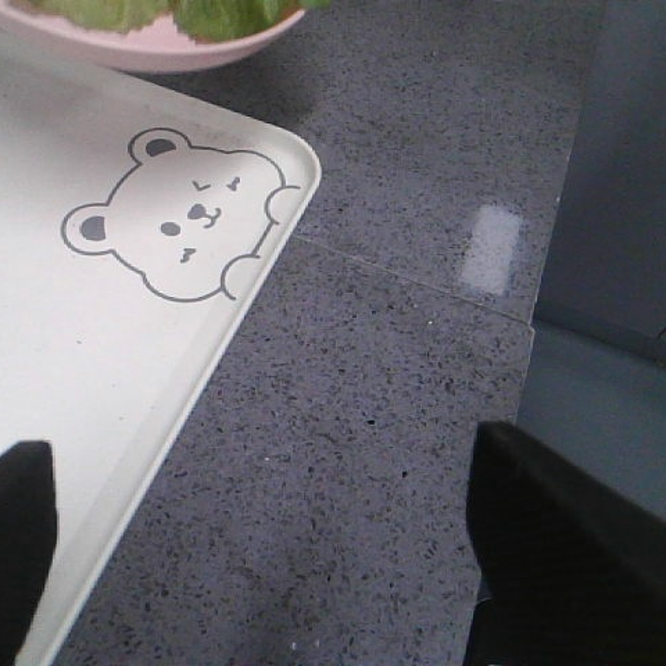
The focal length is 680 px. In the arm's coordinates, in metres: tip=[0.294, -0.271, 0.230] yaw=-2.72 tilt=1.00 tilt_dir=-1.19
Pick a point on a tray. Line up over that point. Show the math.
Tray: at (63, 229)
Going straight down, the gripper lands at: (217, 643)
Error right in the picture ≈ -0.085 m
Error up in the picture ≈ 0.192 m
Picture right, in the arm's axes = (cos(yaw), sin(yaw)) = (cos(-2.72), sin(-2.72)) = (-0.912, -0.409)
Picture up, in the arm's axes = (-sin(yaw), cos(yaw)) = (0.409, -0.912)
Move = error right × picture right + error up × picture up = -0.085 × (-0.912, -0.409) + 0.192 × (0.409, -0.912) = (0.156, -0.140) m
Goal = tip + move = (0.294, -0.271) + (0.156, -0.140) = (0.450, -0.411) m
Length of the move = √(0.156² + (-0.140)²) = 0.210 m
Lined up to begin with (within 0.02 m)? 0.210 ≥ 0.02, so no
